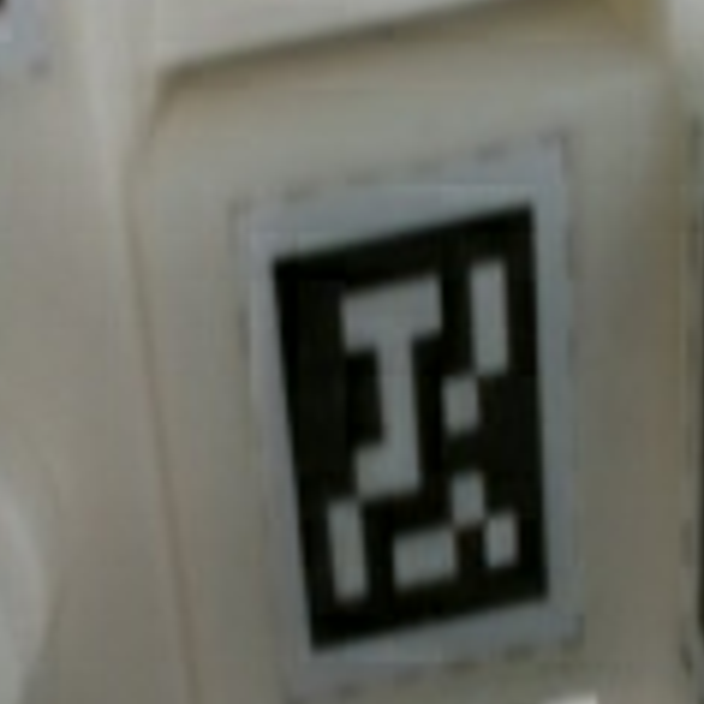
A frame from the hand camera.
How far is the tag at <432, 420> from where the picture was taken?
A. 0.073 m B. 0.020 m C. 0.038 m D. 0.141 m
A. 0.073 m
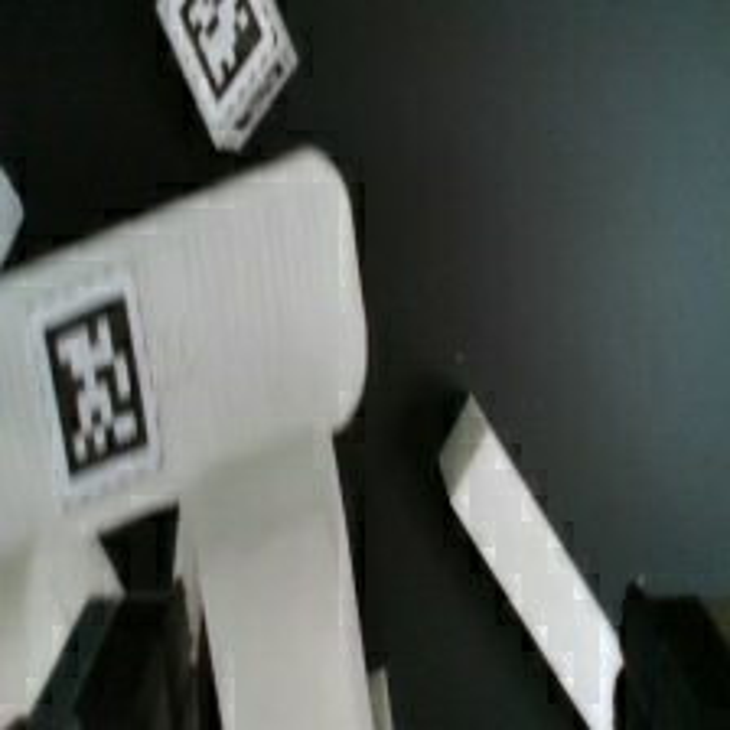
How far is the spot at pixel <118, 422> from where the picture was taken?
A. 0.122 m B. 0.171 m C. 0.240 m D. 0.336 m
A. 0.122 m
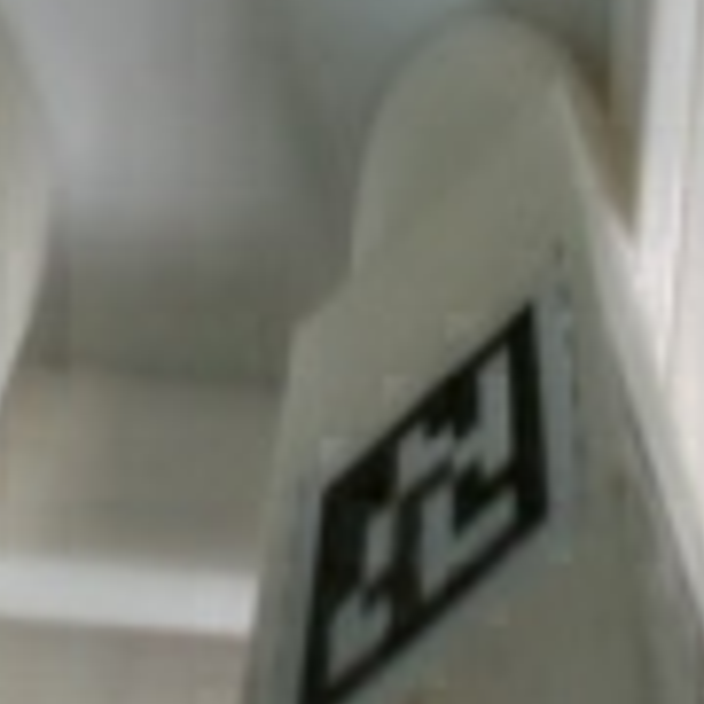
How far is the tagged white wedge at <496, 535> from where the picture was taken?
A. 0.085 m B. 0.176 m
A. 0.085 m
